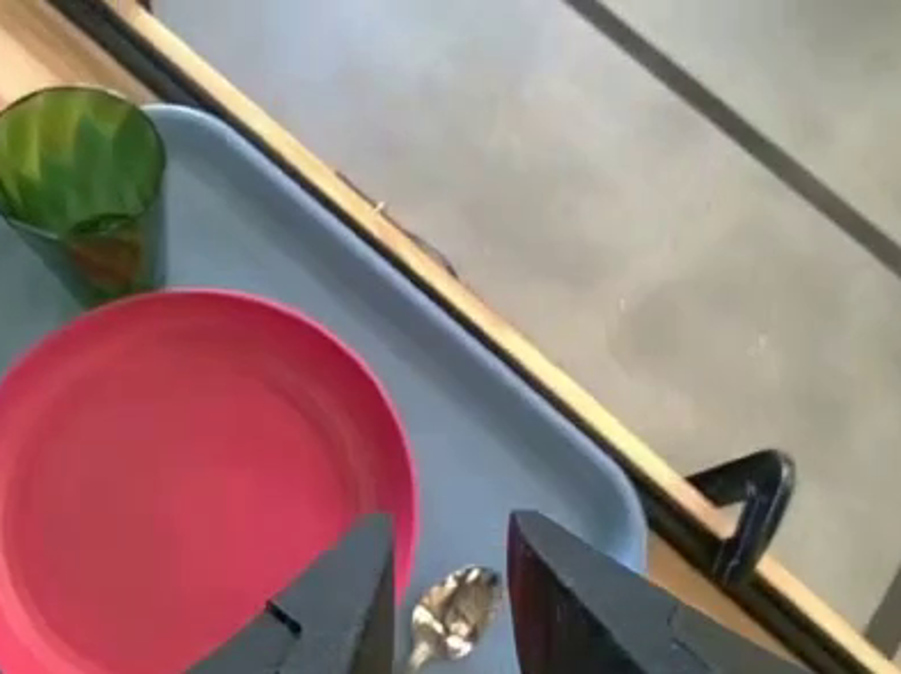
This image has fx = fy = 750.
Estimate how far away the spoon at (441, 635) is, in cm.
44.5
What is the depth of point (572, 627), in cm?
7.9
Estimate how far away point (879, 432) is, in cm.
152.2
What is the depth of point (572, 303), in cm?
150.1
